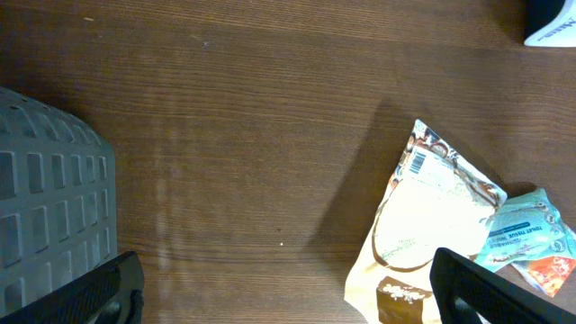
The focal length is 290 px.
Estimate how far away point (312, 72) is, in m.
0.336
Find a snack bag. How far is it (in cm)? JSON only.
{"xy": [443, 201], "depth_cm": 31.5}
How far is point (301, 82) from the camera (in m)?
0.335
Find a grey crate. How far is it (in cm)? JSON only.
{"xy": [57, 157], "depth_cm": 21.4}
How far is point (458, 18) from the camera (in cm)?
34.9
